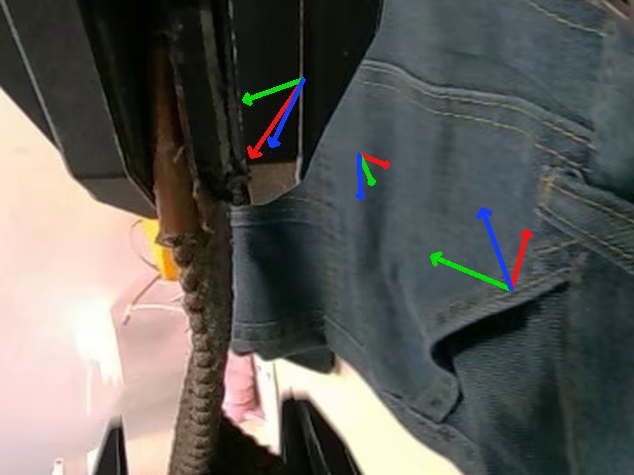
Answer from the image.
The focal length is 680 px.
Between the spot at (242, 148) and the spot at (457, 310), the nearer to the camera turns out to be the spot at (242, 148).
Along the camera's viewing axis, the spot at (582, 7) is 6.0 inches out.
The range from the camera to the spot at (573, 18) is 6.2 inches.
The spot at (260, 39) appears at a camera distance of 2.4 inches.
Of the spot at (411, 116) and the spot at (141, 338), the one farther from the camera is the spot at (141, 338).
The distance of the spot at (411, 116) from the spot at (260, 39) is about 7.5 inches.
